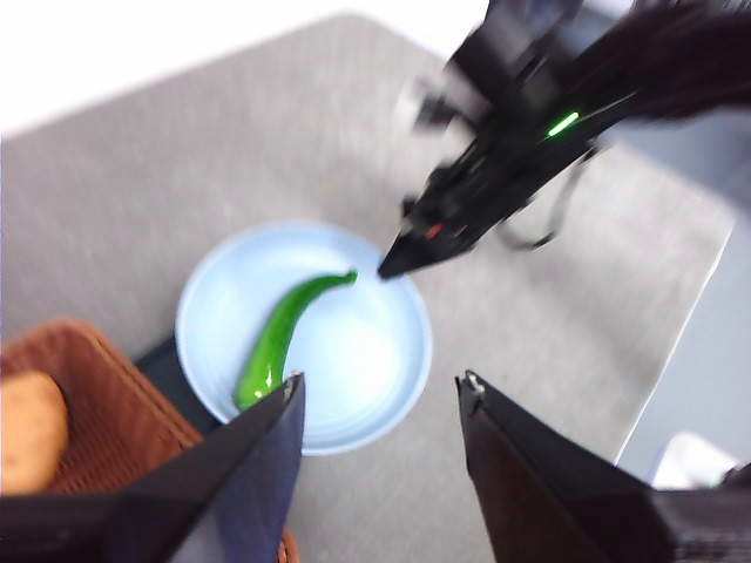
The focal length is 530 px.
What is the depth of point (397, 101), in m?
0.858
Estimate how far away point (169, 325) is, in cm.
52.8
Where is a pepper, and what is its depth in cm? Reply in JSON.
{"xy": [283, 336], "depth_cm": 48.4}
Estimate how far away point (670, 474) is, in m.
0.513
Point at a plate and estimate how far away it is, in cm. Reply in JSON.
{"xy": [364, 364], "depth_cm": 52.3}
